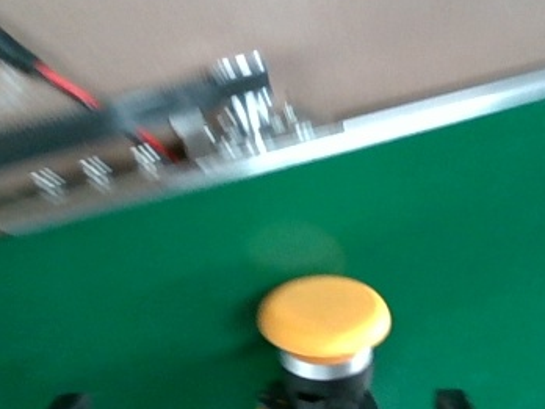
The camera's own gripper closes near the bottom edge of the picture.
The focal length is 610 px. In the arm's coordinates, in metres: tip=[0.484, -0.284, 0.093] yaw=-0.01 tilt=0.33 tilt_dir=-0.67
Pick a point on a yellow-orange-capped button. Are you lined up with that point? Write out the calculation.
Yellow-orange-capped button: at (321, 318)
Spot straight below the gripper: (243, 338)
Gap right in the image: about 0.023 m
Gap up in the image: about 0.011 m
Image right, in the arm's axes = (cos(yaw), sin(yaw)) = (cos(-0.01), sin(-0.01)) = (1.000, -0.010)
Image up, in the arm's axes = (-sin(yaw), cos(yaw)) = (0.010, 1.000)
Move = gap right * image right + gap up * image up = 0.023 * (1.000, -0.010) + 0.011 * (0.010, 1.000) = (0.023, 0.011) m
Target = tip + move = (0.484, -0.284) + (0.023, 0.011) = (0.507, -0.273) m
Distance to move = sqrt(0.023^2 + 0.011^2) = 0.025 m
Lined up (within 0.02 m)? 0.025 >= 0.02, so no
